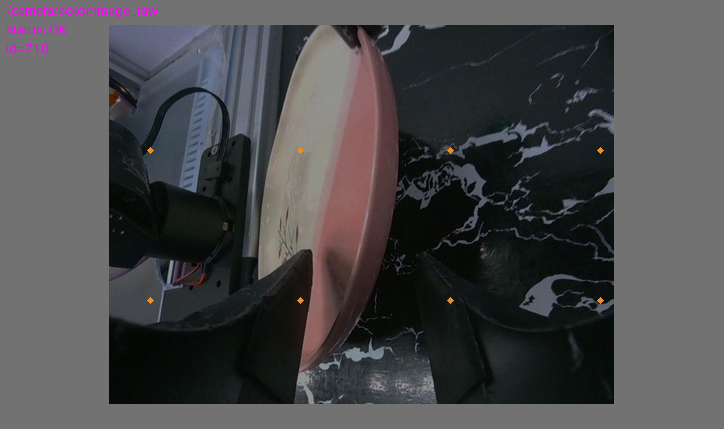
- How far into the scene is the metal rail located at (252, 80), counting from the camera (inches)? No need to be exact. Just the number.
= 14
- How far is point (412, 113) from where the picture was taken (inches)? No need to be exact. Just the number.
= 9
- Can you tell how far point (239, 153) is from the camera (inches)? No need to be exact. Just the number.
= 12
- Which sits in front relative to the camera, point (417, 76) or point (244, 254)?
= point (417, 76)
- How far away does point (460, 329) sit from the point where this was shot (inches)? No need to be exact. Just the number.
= 3
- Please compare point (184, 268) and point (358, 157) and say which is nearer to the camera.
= point (358, 157)
